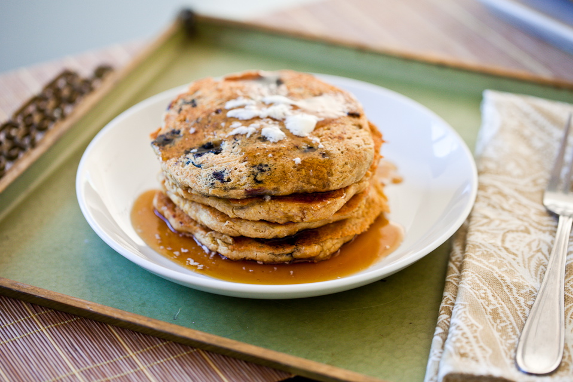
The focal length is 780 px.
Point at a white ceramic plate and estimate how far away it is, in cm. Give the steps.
Location: (411, 200)
Endpoints: (79, 194), (477, 182)
Span in the image = √((477 − 79)² + (194 − 182)²) = 398 px
True span ≈ 23.0 cm
Depth = focal length × true span / span in the image = 780 × 23.0 / 398 = 45.1 cm
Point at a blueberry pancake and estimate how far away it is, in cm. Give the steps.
Location: (268, 167)
Endpoints: (155, 151), (383, 185)
Span in the image = √((383 − 155)² + (185 − 151)²) = 231 px
True span ≈ 11.9 cm
Depth = focal length × true span / span in the image = 780 × 11.9 / 231 = 40.2 cm
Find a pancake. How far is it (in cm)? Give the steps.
Location: (283, 246)
Endpoints: (173, 228), (367, 228)
Span in the image = 367 − 173 = 194 px
True span ≈ 10.1 cm
Depth = focal length × true span / span in the image = 780 × 10.1 / 194 = 40.6 cm
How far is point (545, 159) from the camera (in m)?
0.49
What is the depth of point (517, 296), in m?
0.39
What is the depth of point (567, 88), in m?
0.55
